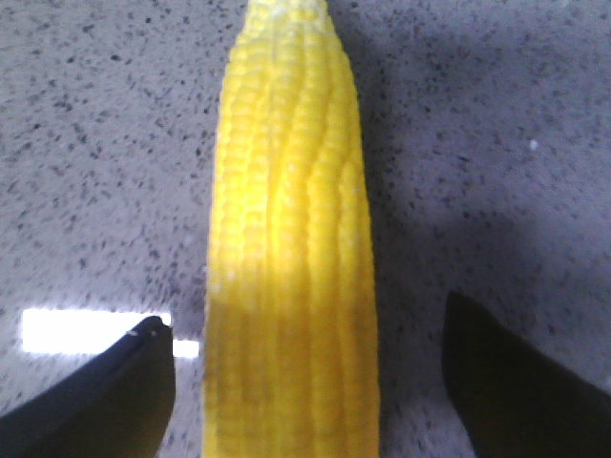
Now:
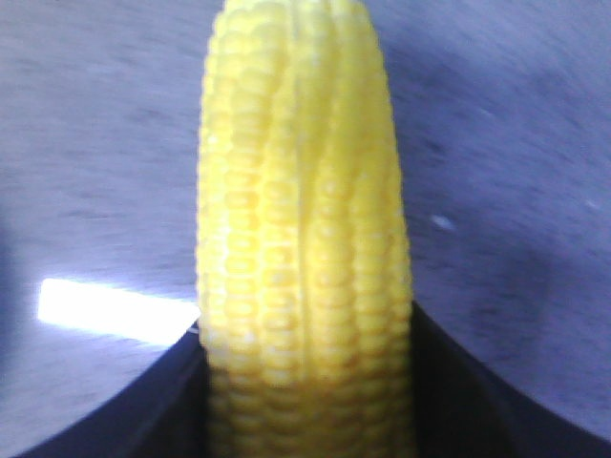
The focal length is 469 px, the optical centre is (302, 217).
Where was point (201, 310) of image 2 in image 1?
moved
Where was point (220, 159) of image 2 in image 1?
moved
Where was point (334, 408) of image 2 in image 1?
moved
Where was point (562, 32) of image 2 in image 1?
out of view
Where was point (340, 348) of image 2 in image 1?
moved
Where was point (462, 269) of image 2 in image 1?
hidden
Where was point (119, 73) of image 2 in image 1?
out of view
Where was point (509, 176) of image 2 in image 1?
hidden
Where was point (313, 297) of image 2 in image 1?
moved
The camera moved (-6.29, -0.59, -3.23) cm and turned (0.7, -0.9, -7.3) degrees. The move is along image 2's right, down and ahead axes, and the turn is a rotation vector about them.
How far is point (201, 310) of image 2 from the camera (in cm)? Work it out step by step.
Match in image 1: it moved, so can't triangulate
Depth by eye: about 9.2 cm
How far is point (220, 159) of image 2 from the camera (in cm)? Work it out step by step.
Match in image 1: it moved, so can't triangulate
Depth by eye: about 8.8 cm
